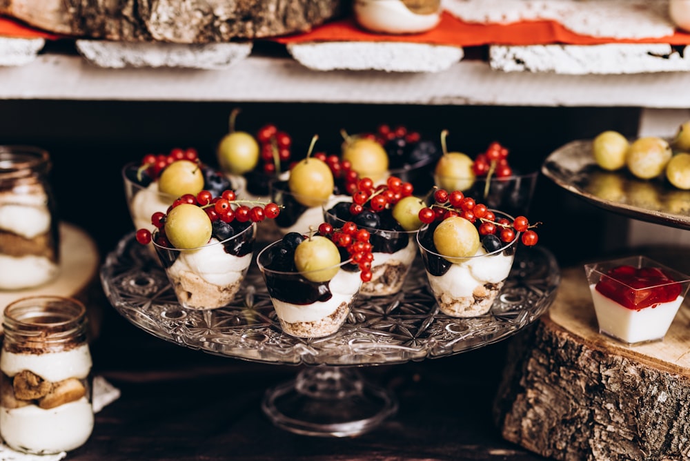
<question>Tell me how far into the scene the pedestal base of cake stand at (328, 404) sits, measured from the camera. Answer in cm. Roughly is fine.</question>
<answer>88</answer>
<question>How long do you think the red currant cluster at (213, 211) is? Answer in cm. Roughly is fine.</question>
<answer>9</answer>
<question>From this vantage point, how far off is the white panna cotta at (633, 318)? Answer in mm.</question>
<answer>755</answer>
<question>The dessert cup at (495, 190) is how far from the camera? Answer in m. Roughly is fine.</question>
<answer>0.83</answer>
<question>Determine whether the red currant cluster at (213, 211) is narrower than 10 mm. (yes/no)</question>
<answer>No.</answer>
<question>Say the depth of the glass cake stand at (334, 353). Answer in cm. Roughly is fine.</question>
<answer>73</answer>
